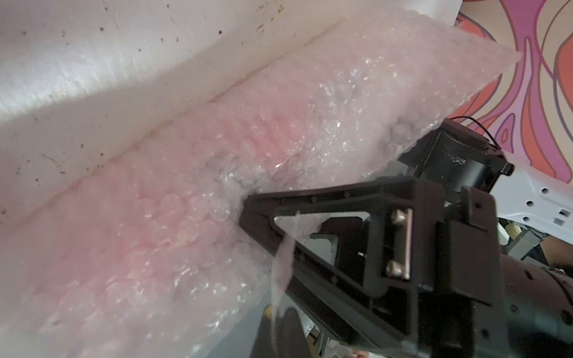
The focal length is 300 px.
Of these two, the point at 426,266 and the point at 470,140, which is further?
the point at 470,140

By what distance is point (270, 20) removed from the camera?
170 millimetres

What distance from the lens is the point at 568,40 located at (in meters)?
0.483

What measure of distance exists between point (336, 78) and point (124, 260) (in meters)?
0.134

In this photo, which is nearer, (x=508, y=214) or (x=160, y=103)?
(x=160, y=103)

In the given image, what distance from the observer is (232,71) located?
166 mm

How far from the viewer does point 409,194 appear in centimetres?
13.6

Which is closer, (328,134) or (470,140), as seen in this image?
(328,134)

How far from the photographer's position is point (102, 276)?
110 mm

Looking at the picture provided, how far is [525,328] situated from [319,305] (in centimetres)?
9.0

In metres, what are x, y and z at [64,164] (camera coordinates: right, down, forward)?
(-0.090, -0.006, 0.119)

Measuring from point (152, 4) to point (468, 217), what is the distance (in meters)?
0.154

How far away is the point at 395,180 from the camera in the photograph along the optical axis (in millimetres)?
139

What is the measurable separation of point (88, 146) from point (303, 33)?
147 millimetres

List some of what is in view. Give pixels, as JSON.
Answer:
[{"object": "thin clear strip", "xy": [279, 260]}]

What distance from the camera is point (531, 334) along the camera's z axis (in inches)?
5.66

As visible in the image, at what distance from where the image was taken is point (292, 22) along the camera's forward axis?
18.6 cm

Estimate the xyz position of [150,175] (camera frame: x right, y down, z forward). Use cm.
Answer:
(-5.9, -0.2, 13.0)
